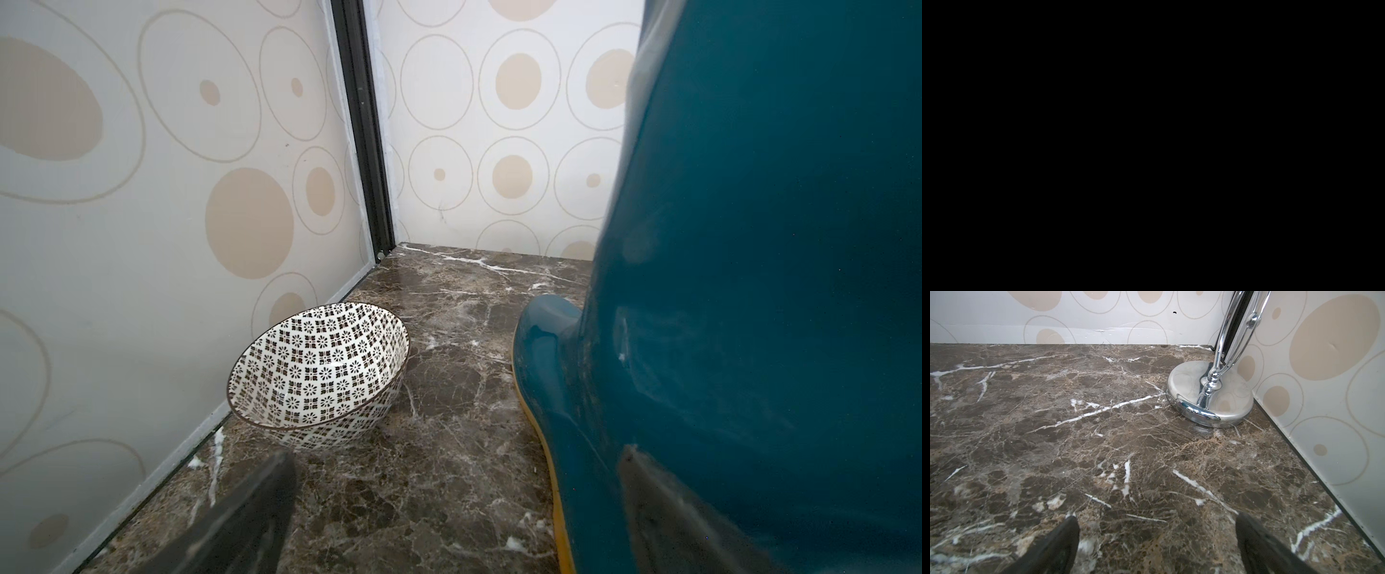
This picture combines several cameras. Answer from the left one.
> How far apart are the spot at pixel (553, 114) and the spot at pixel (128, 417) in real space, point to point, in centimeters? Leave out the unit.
51.5
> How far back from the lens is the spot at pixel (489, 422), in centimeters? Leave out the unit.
24.7
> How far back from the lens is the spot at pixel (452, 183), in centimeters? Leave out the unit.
50.0
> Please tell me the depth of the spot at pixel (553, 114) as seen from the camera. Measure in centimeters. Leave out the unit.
42.3
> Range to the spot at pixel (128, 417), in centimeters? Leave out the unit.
24.3
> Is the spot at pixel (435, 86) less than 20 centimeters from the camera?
no
